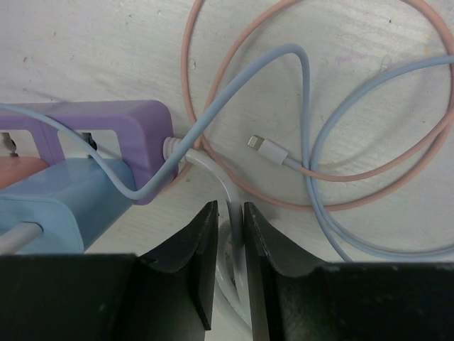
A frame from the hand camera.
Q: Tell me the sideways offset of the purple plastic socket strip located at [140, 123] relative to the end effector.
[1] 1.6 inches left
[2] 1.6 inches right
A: 1
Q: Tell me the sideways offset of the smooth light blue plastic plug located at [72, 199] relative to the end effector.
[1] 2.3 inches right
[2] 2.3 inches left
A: 2
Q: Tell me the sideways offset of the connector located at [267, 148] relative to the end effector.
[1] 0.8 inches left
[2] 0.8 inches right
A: 2
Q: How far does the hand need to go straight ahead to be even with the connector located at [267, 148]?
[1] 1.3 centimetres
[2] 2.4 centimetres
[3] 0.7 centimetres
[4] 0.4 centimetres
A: 2
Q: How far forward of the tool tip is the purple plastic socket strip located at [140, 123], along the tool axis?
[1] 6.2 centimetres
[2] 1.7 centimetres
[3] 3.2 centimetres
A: 2
